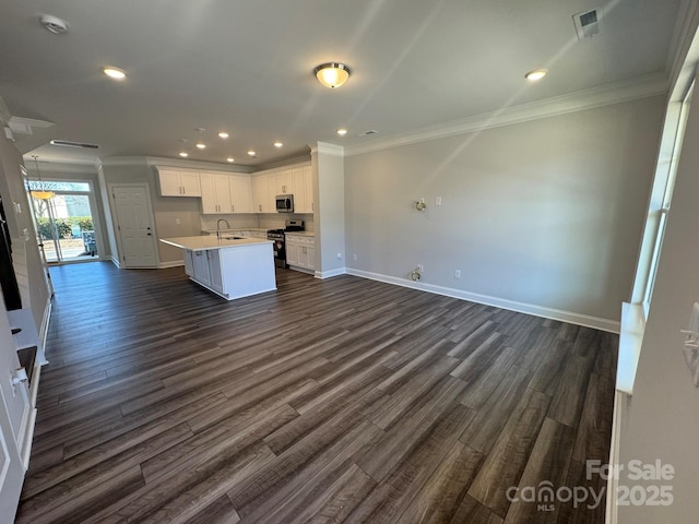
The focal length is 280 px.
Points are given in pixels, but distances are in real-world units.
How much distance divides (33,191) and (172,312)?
20.2 feet

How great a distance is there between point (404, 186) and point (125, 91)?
3866 millimetres

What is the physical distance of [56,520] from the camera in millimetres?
1298

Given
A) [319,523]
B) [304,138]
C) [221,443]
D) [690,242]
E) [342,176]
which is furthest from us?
[342,176]

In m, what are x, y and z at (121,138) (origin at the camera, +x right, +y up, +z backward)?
(-3.94, 2.15, -4.78)

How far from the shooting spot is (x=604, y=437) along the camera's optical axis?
1.74m

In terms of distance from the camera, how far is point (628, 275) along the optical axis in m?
2.97

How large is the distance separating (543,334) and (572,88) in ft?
8.77

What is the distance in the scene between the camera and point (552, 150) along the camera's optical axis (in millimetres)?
3305

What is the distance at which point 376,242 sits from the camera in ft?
18.0

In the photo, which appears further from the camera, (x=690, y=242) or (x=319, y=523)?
(x=319, y=523)

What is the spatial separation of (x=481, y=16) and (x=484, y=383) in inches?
106

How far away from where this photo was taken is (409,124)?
13.7 ft

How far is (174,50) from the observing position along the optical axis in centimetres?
220

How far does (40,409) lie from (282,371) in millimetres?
1717

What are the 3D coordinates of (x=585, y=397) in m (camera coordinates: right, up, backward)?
(1.79, -1.03, -2.09)

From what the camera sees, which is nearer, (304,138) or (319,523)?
(319,523)

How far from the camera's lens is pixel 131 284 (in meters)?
5.46

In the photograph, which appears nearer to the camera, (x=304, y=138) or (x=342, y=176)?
(x=304, y=138)

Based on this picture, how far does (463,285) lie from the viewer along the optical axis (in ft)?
14.2

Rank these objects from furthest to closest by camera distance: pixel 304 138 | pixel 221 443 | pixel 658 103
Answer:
pixel 304 138
pixel 658 103
pixel 221 443

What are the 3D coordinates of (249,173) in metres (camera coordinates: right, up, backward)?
(-2.89, 2.57, -7.96)

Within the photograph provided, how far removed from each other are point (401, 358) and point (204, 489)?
177 cm
